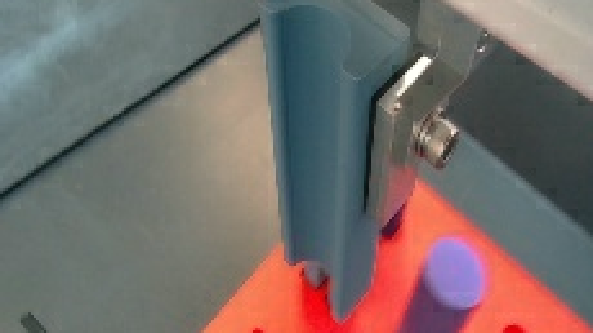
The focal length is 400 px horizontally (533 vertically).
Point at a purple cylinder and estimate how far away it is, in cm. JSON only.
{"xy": [452, 282], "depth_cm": 20.4}
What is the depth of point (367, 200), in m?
0.138
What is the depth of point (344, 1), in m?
0.119
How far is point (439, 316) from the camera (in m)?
0.207
